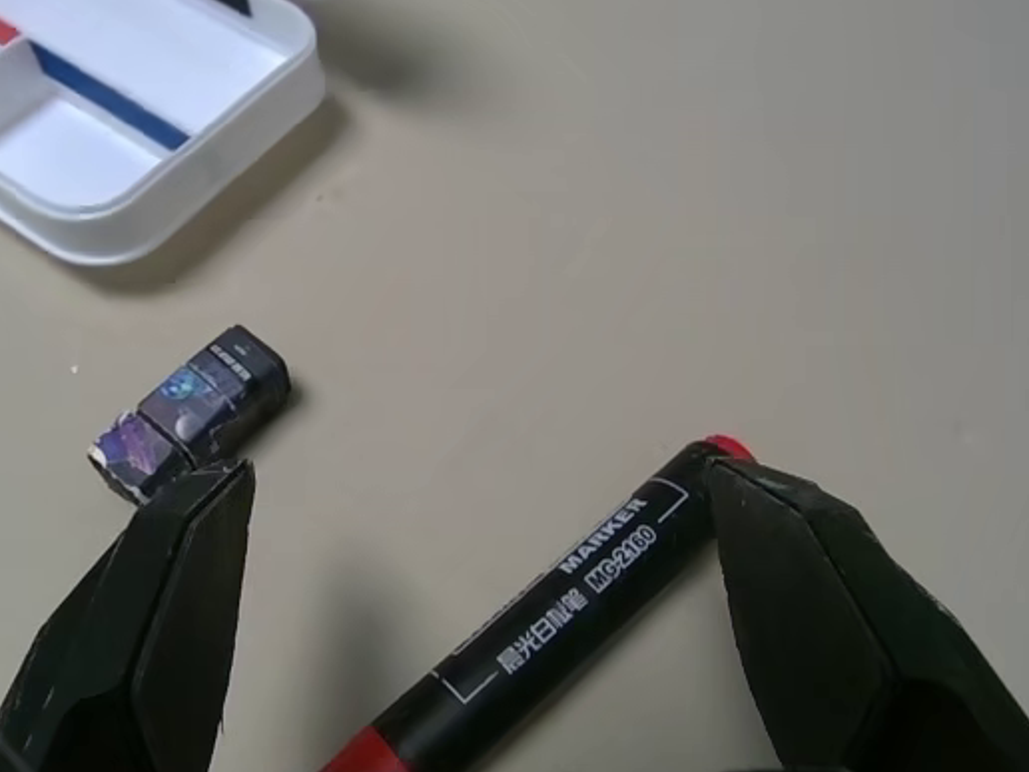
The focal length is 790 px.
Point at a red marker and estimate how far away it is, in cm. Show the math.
Position in the image: (561, 611)
Edges: (543, 575), (602, 642)
Size in pixels = √((602 − 543)² + (642 − 575)²) = 89 px
Real size ≈ 1.7 cm
Depth = focal length × real size / size in pixels = 790 × 1.7 / 89 = 15.1 cm
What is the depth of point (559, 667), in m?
0.145
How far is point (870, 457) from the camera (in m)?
0.176
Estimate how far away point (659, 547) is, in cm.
15.4
